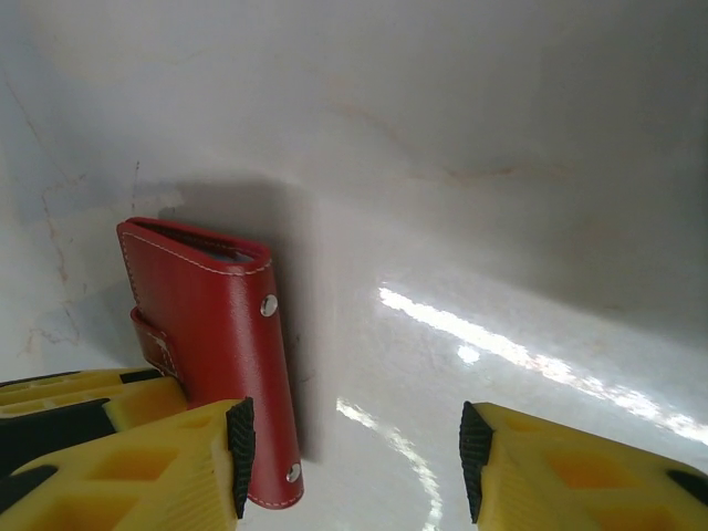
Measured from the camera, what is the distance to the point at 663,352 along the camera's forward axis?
0.333 feet

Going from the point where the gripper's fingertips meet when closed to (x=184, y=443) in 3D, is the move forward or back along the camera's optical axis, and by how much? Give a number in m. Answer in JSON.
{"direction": "back", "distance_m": 0.023}

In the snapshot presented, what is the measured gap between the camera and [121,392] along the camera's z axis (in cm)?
15.1

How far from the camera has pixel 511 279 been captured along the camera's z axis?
0.369ft

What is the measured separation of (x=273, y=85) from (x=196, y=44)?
3.1 centimetres

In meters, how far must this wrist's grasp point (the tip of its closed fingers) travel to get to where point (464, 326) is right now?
0.045

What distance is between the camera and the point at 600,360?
0.358ft

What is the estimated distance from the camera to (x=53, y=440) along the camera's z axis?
127mm

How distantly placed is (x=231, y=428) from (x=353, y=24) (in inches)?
3.83

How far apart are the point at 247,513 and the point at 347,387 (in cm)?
11.4

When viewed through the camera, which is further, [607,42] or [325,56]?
[325,56]

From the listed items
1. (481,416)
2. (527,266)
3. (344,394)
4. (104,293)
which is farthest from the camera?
(104,293)

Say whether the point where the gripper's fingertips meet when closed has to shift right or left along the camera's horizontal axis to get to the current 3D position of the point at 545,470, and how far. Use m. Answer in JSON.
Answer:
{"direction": "right", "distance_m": 0.028}

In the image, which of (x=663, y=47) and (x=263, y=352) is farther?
(x=263, y=352)

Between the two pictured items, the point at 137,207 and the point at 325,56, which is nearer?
the point at 325,56

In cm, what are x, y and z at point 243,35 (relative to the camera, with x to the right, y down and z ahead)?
(-3.1, -6.6, 12.3)

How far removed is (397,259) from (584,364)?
0.184 ft

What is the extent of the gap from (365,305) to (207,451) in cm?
7.6

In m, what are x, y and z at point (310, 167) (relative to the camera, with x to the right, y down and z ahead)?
(-0.012, -0.029, 0.128)

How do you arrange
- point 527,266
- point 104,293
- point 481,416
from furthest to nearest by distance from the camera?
1. point 104,293
2. point 527,266
3. point 481,416

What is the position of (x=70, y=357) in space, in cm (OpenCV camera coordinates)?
(-16.2, 5.3, 24.7)

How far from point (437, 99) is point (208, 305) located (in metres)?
0.090

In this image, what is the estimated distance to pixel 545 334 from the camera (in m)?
0.113

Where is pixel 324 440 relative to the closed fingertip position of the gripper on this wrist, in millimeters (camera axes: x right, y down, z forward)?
(-12, 35, 75)

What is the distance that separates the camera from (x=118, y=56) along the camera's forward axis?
0.148 m

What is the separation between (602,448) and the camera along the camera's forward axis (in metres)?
0.069

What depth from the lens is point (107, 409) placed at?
0.452 feet
